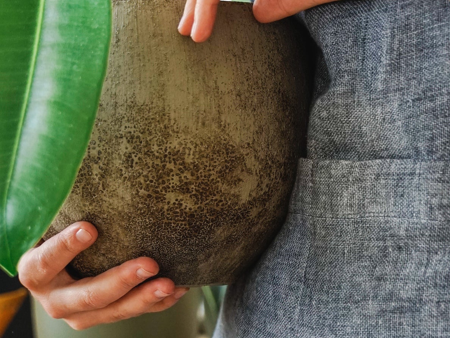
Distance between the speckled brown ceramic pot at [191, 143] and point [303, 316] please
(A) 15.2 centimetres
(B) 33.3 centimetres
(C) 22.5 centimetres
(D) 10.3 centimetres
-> (A)
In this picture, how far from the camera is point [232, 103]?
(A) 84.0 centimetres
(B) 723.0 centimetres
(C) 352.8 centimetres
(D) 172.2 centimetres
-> (A)
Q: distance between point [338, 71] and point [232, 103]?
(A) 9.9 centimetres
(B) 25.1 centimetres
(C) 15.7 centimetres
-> (A)
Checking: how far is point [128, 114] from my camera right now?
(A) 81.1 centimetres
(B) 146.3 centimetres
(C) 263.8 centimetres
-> (A)
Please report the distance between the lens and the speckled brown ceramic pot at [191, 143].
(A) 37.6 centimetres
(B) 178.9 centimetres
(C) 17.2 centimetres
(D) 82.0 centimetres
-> (D)
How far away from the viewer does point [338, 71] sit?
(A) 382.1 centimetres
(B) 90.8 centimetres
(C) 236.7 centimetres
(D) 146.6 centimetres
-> (B)
